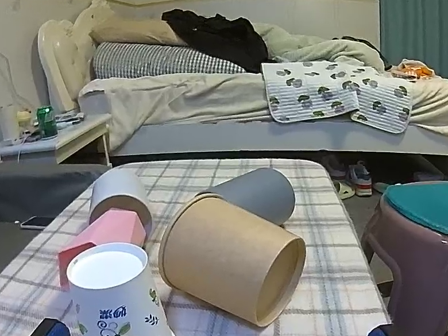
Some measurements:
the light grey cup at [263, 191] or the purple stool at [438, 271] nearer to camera The light grey cup.
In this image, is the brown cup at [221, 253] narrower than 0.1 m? Yes.
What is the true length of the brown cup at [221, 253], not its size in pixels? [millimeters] 118 mm.
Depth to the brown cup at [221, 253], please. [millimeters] 250 mm.
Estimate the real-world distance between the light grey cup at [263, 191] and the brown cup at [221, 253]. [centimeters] 13.6 cm.
